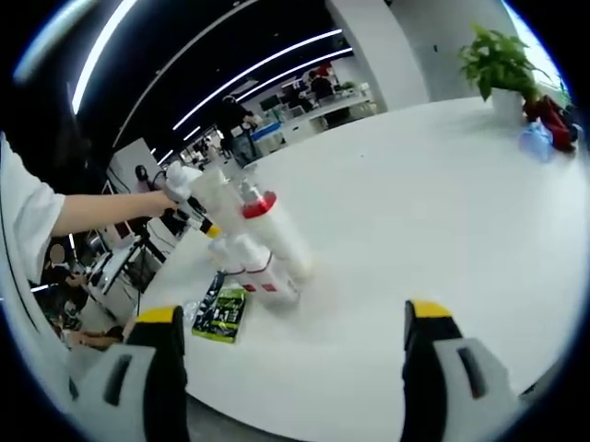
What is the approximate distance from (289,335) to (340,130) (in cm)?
94.3

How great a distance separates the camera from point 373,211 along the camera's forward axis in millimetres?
308

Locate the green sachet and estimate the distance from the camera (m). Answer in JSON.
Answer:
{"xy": [220, 313], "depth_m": 0.271}

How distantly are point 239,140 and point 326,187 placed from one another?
222.1 cm

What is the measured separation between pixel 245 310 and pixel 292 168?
54.2 cm

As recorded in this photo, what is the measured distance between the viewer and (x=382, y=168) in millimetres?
405

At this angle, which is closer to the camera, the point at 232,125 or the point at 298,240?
the point at 298,240

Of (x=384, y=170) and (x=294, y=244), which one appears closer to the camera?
(x=294, y=244)

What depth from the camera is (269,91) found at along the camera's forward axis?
14.850ft

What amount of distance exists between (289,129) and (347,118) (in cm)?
118.4

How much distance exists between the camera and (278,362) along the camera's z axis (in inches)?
6.86

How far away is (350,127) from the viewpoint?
857 mm

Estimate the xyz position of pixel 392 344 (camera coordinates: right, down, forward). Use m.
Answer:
(0.094, 0.119, 0.138)

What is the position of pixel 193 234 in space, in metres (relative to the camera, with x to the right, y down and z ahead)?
(-0.373, 0.053, 0.652)

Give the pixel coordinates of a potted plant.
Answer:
(498, 60)

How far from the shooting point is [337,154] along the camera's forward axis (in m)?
0.611

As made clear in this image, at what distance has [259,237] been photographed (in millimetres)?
211

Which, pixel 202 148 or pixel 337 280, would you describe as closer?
pixel 337 280

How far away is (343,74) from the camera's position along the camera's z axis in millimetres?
3883
